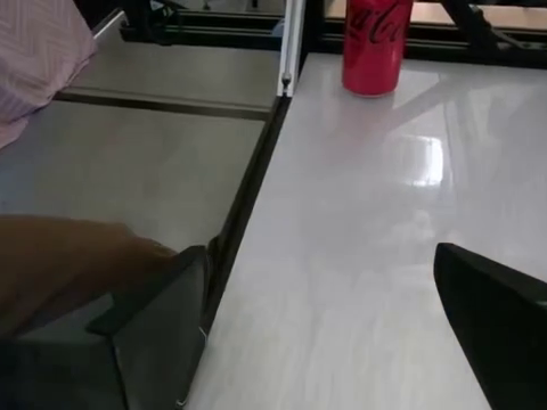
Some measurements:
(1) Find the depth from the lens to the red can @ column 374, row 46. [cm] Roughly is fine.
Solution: Approximately 37 cm.
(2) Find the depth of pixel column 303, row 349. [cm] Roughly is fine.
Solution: Approximately 24 cm.
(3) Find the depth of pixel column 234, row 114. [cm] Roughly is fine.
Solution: Approximately 169 cm.
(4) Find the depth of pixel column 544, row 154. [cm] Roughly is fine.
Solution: Approximately 35 cm.
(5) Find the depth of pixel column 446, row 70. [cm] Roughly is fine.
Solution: Approximately 46 cm.
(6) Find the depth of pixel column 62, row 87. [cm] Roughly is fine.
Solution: Approximately 213 cm.
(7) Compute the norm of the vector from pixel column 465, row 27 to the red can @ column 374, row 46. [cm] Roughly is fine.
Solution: Approximately 15 cm.
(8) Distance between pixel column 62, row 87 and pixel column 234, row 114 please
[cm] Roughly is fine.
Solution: Approximately 114 cm.
